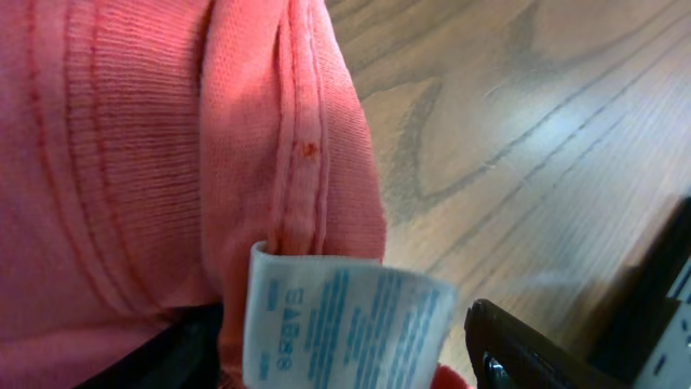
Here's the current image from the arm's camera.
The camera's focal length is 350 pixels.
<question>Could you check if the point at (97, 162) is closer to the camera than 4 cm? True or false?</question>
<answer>False.</answer>
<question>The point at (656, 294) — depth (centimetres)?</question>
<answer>Approx. 23.2 cm.</answer>
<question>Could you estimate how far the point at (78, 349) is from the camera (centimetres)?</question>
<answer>Approx. 9.3 cm.</answer>
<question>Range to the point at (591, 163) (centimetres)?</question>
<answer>Approx. 20.8 cm.</answer>
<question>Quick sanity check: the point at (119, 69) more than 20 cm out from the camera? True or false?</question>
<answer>False.</answer>
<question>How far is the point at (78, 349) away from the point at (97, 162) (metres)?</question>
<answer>Approx. 0.050 m.</answer>
